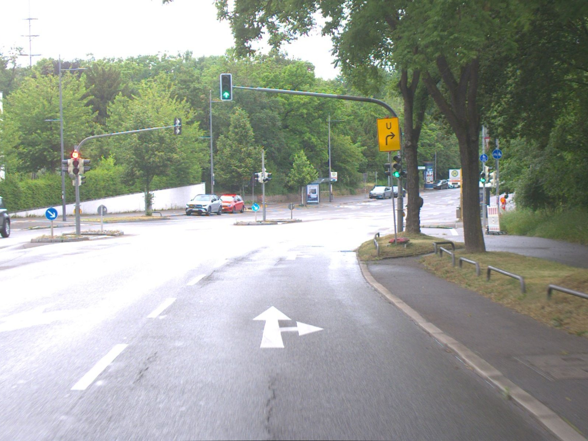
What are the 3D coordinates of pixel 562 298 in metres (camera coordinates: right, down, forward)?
(3.37, 0.98, 15.86)

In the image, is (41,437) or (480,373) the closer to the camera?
(41,437)

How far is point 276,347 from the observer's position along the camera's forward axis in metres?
13.3

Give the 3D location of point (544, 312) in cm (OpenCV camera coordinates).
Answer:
(313, 114, 1578)

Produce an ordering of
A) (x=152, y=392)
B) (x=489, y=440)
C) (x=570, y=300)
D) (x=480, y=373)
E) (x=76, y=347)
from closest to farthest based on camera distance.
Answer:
(x=489, y=440) < (x=152, y=392) < (x=480, y=373) < (x=76, y=347) < (x=570, y=300)

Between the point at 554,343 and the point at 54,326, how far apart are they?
6.16 metres

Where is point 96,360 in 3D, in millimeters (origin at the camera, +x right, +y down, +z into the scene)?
(-1926, 1355, 12276)

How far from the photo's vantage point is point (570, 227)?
38586 millimetres

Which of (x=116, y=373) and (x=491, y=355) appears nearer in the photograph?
(x=116, y=373)

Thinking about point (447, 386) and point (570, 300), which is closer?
point (447, 386)

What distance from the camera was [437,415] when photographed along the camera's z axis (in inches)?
358

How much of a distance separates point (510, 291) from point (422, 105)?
70.3ft

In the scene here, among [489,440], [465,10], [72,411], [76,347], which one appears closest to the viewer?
[489,440]

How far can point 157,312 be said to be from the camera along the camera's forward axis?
57.0 ft

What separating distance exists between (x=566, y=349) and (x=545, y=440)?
4.77 m

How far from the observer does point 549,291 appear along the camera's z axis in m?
17.5

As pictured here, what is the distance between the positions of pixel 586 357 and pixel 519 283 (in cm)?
770

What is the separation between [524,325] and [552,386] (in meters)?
5.18

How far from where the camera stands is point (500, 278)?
20.5 metres

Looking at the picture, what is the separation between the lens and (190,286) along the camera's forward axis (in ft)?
73.2

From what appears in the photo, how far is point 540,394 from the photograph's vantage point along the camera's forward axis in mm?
9728

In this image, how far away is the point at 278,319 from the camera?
16349 millimetres

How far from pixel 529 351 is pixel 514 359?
2.40ft
